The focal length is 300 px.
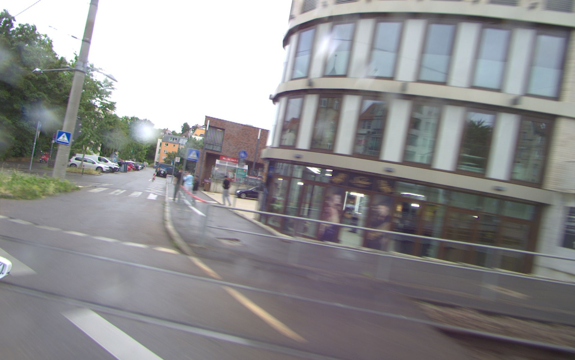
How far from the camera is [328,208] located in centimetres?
1149

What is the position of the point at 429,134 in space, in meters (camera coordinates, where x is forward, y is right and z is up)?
(11.04, 5.26, 1.93)

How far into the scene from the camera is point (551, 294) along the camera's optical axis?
21.9ft

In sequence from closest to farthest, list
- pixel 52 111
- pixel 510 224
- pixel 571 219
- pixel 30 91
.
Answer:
pixel 571 219 < pixel 510 224 < pixel 30 91 < pixel 52 111

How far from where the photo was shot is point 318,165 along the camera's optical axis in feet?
38.6

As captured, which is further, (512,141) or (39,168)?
(39,168)

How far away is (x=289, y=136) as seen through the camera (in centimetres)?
1367

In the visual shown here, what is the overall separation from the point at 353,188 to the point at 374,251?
9.25 feet

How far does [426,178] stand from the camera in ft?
33.9

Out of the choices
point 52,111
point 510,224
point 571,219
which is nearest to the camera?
point 571,219

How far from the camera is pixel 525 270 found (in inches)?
398

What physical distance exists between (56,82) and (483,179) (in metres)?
32.0

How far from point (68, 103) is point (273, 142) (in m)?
32.3

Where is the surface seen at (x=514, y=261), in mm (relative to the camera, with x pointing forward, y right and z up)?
(11763, 8982, -2820)

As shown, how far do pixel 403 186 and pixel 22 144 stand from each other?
3489 cm

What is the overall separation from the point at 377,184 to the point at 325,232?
265cm

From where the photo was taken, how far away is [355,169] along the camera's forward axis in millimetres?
10976

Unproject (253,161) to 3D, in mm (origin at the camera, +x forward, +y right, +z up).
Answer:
(40994, -4887, 3558)

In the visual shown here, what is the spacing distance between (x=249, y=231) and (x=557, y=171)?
10458 millimetres

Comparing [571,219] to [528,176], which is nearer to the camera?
[571,219]

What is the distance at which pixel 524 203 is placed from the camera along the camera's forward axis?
33.1 feet

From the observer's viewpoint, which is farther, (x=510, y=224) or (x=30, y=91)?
(x=30, y=91)

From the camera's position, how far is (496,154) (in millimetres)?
10231
